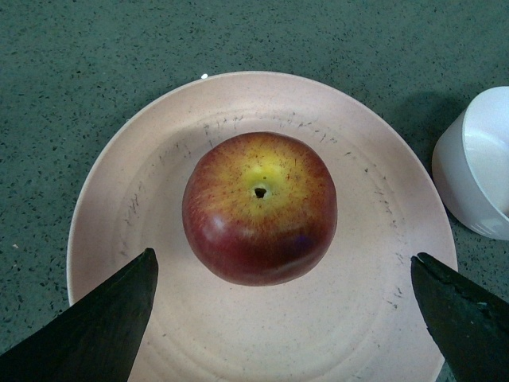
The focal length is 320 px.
the apple breadth	0.071 m
the apple camera distance	0.129 m
